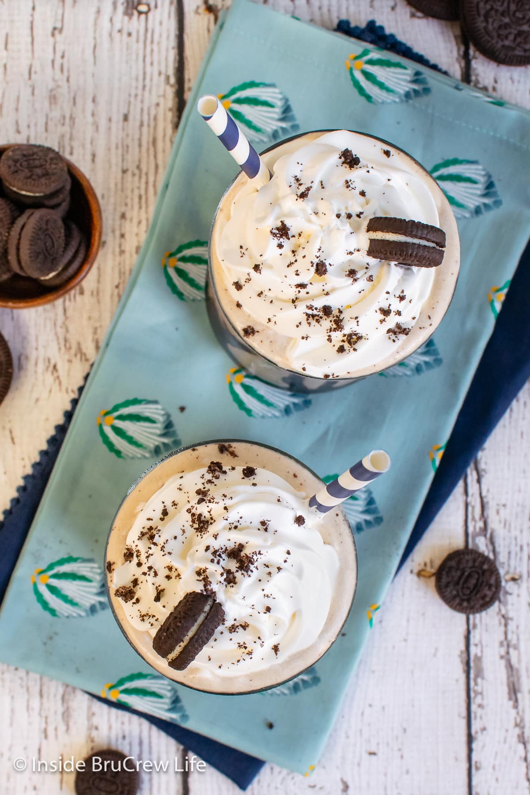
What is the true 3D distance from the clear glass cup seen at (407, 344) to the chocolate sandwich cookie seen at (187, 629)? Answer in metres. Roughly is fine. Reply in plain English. My estimate is 0.13m.
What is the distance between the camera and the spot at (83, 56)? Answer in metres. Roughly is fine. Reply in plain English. About 0.45m from the camera.
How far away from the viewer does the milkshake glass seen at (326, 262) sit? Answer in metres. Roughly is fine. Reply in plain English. Somewhere near 0.35m.
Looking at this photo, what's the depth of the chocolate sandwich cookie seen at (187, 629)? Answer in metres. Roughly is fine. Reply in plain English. Close to 0.33m.
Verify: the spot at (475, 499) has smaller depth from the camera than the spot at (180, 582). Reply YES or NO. NO
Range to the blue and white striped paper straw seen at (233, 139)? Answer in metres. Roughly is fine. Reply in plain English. It's about 0.33m away.
